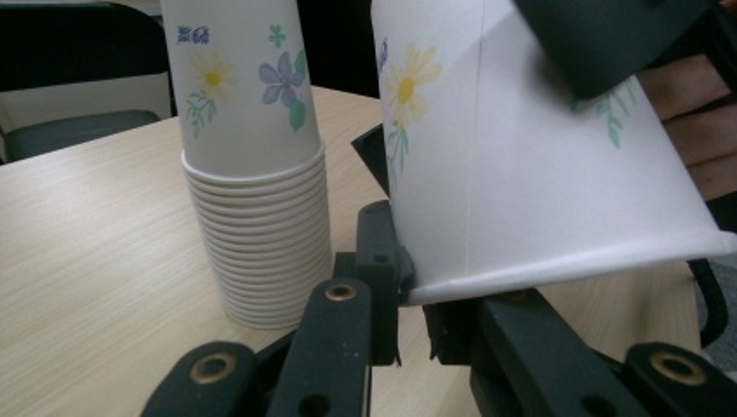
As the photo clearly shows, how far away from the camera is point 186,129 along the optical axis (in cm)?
16.9

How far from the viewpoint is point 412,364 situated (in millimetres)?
206

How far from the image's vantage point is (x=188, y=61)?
15.0 cm

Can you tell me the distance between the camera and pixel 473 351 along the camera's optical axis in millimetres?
79

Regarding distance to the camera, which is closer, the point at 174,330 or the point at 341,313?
the point at 341,313

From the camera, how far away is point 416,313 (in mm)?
235

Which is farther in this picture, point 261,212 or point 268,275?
point 268,275

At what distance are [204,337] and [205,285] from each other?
4.5 cm

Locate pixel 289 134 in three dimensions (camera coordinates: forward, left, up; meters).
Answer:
(0.172, 0.036, 0.034)

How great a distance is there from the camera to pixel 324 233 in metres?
0.217

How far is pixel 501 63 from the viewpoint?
0.239 feet

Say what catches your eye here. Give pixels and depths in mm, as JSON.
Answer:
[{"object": "loose paper cup", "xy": [539, 174], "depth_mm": 70}, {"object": "tabletop", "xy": [94, 235], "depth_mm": 297}]

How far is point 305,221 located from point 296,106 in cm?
5.9

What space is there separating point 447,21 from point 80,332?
10.15 inches

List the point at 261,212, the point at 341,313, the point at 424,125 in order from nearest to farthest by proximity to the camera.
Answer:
the point at 341,313 < the point at 424,125 < the point at 261,212

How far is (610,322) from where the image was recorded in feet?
0.762

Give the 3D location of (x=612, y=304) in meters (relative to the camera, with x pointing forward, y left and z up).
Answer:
(0.244, -0.159, -0.063)

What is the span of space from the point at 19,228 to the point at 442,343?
0.372m
